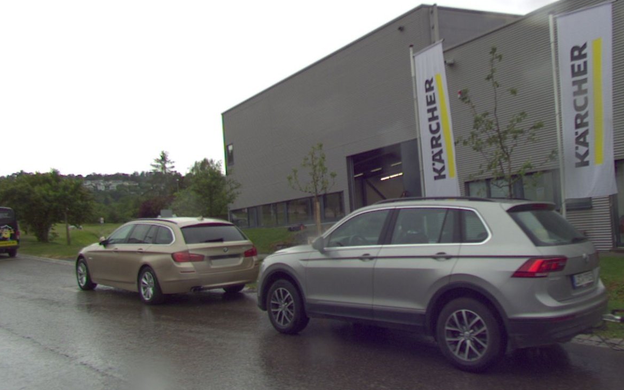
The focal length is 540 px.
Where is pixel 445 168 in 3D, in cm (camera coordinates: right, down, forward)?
(347, -69, 1363)

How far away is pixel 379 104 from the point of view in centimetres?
2382

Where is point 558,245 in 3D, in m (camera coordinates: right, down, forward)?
(2.21, 0.44, 4.59)

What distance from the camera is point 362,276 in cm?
576

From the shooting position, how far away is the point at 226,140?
38383mm

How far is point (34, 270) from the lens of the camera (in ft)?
53.3

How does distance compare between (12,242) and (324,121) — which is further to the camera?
(324,121)

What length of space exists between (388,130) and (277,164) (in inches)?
407

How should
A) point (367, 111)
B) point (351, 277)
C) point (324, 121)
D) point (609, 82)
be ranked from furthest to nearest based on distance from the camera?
1. point (324, 121)
2. point (367, 111)
3. point (609, 82)
4. point (351, 277)

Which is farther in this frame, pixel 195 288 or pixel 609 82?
pixel 609 82

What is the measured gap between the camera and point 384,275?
5.48 m

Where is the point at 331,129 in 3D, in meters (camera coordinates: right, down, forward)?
(1.03, -3.18, 27.02)

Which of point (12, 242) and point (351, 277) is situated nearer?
point (351, 277)

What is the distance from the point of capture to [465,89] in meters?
8.23

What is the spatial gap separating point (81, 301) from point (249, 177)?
78.7 feet

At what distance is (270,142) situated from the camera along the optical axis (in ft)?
107

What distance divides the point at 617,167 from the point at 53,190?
82.1 feet

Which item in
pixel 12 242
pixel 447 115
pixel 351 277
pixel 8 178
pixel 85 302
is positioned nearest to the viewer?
pixel 351 277

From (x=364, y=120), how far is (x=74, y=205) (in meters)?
13.5

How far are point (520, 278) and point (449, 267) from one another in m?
0.69

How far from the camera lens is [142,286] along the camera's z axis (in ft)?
31.7

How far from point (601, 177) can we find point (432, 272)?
7.17m

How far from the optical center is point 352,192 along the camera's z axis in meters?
25.9
